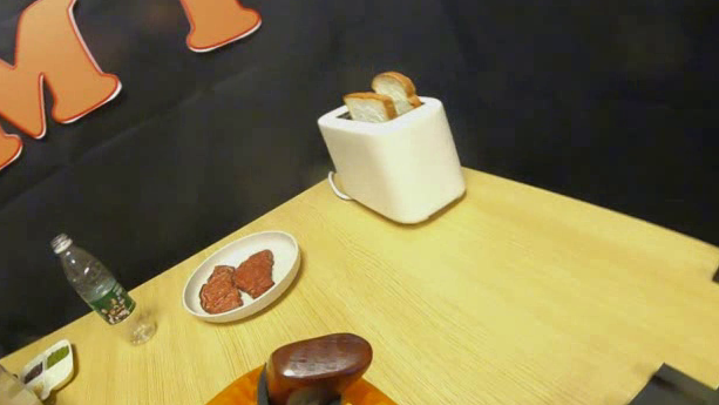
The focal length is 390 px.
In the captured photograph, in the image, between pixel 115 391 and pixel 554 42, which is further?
pixel 554 42

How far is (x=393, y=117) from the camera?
461 millimetres

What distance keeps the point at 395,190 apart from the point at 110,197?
0.572 m

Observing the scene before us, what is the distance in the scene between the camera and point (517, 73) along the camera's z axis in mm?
790

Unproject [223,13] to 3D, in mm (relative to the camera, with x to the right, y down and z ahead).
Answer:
(-260, -442, 642)

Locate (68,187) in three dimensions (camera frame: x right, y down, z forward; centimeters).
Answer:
(-58.1, -3.6, 59.2)

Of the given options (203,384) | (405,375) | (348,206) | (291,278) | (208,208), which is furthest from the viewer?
(208,208)

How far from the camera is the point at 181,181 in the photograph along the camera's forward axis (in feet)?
2.307

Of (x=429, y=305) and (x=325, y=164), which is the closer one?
(x=429, y=305)

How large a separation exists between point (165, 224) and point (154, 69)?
1.206ft

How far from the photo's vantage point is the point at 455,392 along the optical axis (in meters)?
0.262

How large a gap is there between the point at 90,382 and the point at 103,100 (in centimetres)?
57.7

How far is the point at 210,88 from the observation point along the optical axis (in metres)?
0.678

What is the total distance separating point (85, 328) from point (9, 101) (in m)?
0.547

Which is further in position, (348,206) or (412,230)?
(348,206)

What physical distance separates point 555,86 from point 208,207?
82.7 centimetres

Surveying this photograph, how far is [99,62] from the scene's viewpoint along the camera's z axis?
1.806 ft

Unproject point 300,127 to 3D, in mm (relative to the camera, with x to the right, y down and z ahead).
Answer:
(-123, -184, 791)

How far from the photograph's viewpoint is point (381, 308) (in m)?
0.390

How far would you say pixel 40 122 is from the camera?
0.519m

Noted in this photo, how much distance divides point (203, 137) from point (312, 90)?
26.1cm

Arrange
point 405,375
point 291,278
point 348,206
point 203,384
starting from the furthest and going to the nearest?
point 348,206
point 291,278
point 203,384
point 405,375

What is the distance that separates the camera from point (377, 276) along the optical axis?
44.4 centimetres
